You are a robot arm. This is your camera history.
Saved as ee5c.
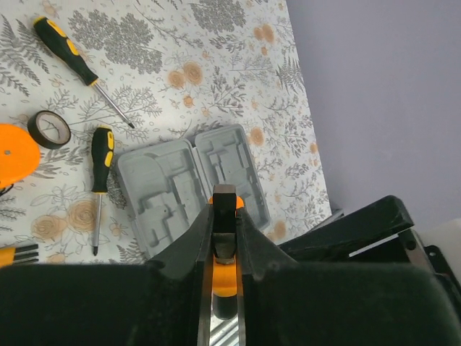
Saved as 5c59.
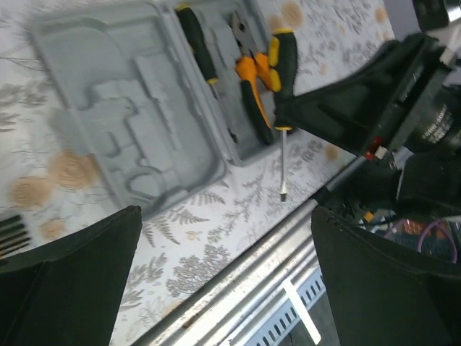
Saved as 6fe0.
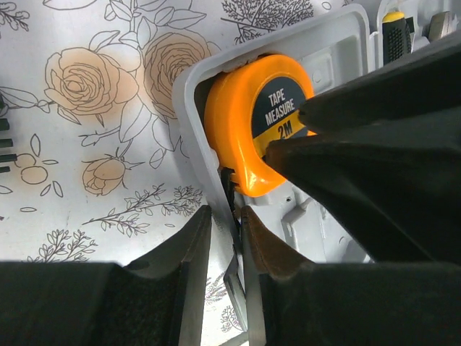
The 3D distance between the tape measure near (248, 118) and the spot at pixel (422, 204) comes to 6.5 cm.
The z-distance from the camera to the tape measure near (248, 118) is 11.2 cm.
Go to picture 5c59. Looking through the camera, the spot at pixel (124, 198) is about 27.1 cm away.
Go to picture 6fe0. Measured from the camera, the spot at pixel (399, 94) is 9.2 cm away.
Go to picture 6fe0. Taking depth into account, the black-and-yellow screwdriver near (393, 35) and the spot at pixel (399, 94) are 10.0 cm apart.
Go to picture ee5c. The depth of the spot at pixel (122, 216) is 36.8 cm.
